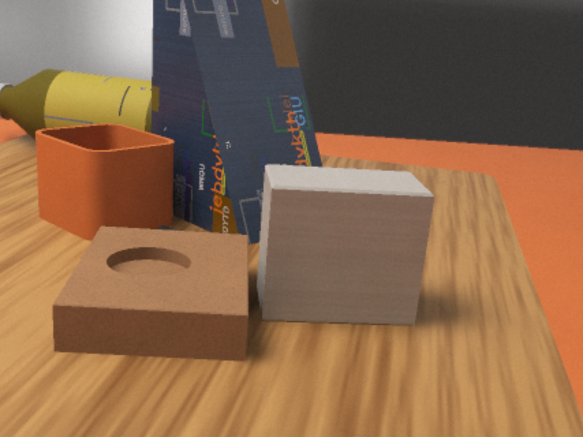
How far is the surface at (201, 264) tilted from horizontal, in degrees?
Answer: 0 deg
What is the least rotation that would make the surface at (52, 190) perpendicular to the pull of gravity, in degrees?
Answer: 90 deg
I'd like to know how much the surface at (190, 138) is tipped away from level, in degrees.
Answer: 90 deg
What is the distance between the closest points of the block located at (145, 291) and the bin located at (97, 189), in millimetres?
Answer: 34 millimeters
